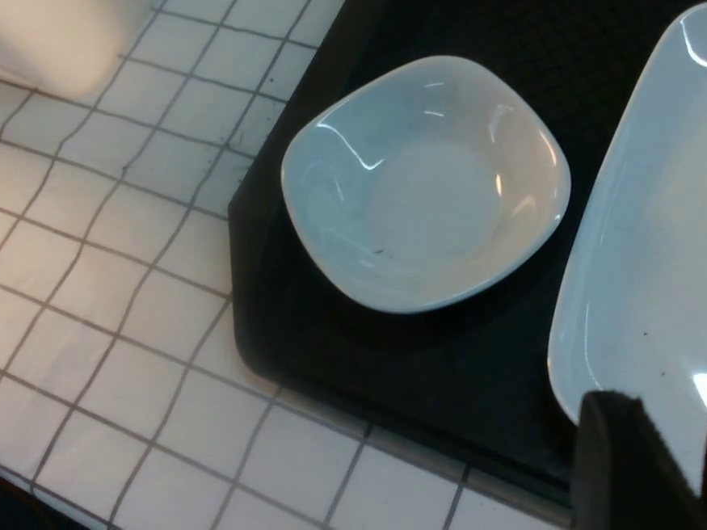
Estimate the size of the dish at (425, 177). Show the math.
Real size ≈ 13.0 cm
Edge pixels: (314, 260), (534, 114)
Size in the image = √((534 − 314)² + (260 − 114)²) = 264 px
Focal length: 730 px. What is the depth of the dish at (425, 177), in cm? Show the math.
Distance = focal length × real size / size in the image = 730 × 13.0 / 264 = 35.9 cm
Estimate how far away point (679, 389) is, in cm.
31.7
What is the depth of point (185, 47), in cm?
45.7
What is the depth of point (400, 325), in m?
0.354
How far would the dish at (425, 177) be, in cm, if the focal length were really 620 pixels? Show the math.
Distance = focal length × real size / size in the image = 620 × 13.0 / 264 = 30.5 cm
